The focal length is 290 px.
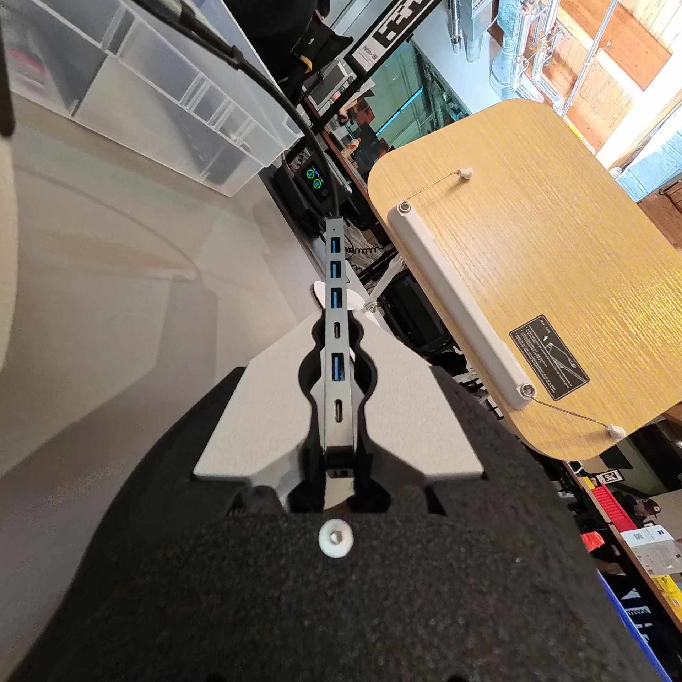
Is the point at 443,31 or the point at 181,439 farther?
the point at 443,31

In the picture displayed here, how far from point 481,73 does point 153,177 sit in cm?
611.4

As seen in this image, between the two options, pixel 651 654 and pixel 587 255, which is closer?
pixel 651 654

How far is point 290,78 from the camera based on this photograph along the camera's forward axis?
1005 mm

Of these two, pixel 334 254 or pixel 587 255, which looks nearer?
pixel 334 254

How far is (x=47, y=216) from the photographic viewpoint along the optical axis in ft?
0.448

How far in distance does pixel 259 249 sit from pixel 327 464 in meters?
0.255

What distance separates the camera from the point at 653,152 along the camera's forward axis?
2.332 meters

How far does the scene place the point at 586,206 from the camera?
28.8 cm

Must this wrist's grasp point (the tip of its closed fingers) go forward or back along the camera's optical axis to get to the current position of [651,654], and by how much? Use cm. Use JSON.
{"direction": "forward", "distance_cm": 3.9}

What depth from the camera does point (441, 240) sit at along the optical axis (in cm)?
28.0

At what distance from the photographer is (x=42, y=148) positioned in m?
0.155

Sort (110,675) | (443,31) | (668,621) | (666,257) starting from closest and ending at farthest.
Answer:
(110,675) < (666,257) < (668,621) < (443,31)

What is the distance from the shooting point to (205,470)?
6.4 cm

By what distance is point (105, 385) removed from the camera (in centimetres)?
11.8

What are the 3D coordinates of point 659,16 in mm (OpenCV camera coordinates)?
(2862, -2916, 2572)

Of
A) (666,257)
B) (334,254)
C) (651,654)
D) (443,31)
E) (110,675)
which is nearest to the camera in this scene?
(110,675)

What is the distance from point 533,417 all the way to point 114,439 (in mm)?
287

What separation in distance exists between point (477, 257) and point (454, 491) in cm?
26.6

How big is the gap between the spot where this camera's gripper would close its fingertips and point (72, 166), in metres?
0.176

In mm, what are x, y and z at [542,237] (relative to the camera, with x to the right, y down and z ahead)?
(198, -102, 282)

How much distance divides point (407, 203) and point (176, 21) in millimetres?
205

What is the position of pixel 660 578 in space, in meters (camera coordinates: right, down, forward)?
(2.114, 1.571, 1.896)

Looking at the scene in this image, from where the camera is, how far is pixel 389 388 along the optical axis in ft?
0.283

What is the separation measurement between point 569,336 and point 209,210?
346 mm

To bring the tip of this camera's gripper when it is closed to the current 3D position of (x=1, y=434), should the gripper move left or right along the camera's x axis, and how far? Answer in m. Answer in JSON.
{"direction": "left", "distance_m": 0.105}

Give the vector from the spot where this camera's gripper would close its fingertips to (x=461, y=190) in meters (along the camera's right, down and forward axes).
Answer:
(0.123, -0.138, 0.139)
